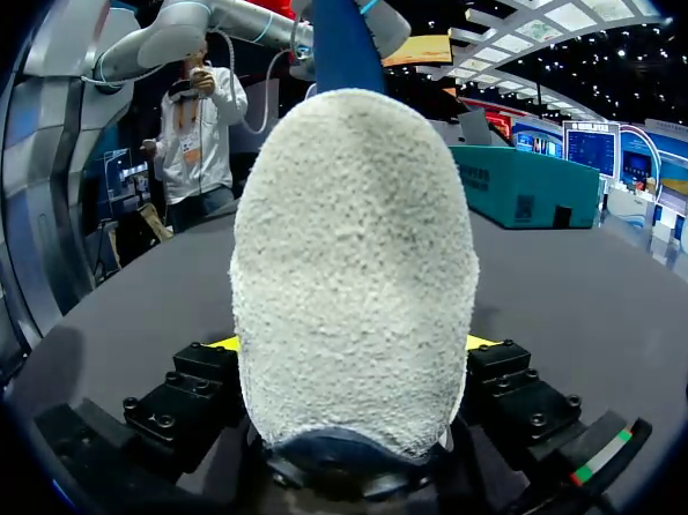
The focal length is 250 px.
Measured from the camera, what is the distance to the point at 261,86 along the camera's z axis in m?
2.07

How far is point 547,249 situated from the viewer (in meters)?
0.27

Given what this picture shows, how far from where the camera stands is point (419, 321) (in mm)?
49

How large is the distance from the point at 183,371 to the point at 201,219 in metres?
0.52

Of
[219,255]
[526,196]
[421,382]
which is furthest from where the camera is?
[526,196]

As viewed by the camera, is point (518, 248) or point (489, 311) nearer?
point (489, 311)

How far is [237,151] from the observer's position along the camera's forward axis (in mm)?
2399

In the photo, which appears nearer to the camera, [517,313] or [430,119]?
[517,313]

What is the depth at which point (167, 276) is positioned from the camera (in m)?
0.24

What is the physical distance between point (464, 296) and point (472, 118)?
92.6 centimetres

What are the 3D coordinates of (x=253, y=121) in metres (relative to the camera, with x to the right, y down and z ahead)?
(-1.000, -1.470, 2.254)

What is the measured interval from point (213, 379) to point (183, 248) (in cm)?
34.1

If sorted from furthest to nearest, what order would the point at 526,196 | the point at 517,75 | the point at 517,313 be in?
the point at 517,75
the point at 526,196
the point at 517,313

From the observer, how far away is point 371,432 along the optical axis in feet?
0.15

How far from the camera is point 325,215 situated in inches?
1.93

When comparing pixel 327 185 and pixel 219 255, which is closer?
pixel 327 185

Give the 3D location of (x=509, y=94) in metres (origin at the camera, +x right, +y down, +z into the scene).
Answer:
(4.611, -4.495, 4.504)

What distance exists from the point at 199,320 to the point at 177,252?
8.08 inches

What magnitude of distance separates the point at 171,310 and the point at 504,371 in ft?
0.81

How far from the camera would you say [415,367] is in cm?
4.8

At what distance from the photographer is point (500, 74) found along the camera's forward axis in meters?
4.28

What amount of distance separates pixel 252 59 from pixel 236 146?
1.79 meters

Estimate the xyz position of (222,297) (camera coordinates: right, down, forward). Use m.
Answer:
(-0.115, 0.039, 0.210)
